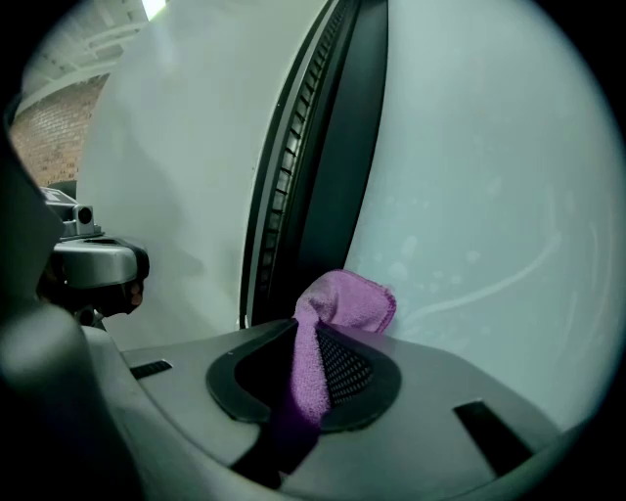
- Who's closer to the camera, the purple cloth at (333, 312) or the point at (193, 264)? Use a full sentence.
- Checking the purple cloth at (333, 312) against the point at (193, 264), the one with less depth is the purple cloth at (333, 312).
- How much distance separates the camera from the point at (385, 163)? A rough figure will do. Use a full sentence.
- The point at (385, 163) appears at a camera distance of 5 inches.
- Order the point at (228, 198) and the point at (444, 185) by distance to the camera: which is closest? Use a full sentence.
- When the point at (228, 198) and the point at (444, 185) are compared by distance to the camera, the closer is the point at (444, 185).
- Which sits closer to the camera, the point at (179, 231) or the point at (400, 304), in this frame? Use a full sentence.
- The point at (179, 231) and the point at (400, 304) differ in depth, and the closer of them is the point at (400, 304).
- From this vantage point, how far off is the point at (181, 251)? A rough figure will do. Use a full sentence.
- Seen from the camera, the point at (181, 251) lies at a depth of 6 inches.
